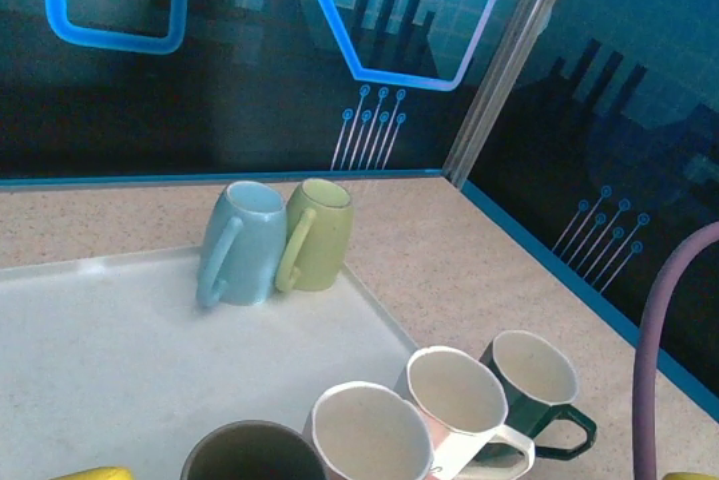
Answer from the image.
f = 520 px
**Which is it in the photo: is the white tray at x=95, y=365 up or down from the light-blue mug at x=243, y=248?**
Down.

**To get the green mug at x=321, y=205 over to the white tray at x=95, y=365, would it have to go right or left in the image?**
Left.

**From the camera's view, to reach the light-blue mug at x=243, y=248, which way must the white tray at x=95, y=365 travel horizontally?**
Right.

**If you start at the white tray at x=95, y=365 and move toward the green mug at x=321, y=205 in the picture, do you go down or up?**
Up.

**Is the measured width of the light-blue mug at x=243, y=248 above 40 mm? Reply YES or NO.**
YES.

